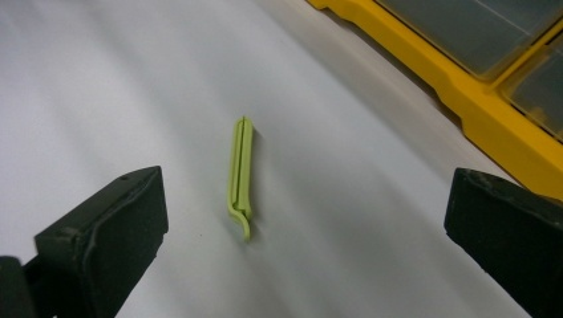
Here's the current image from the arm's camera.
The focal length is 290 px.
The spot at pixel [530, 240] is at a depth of 6.5cm.
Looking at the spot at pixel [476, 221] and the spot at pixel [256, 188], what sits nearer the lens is the spot at pixel [476, 221].
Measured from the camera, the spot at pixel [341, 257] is 14.3cm away.
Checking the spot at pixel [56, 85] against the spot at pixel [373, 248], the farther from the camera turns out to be the spot at pixel [56, 85].
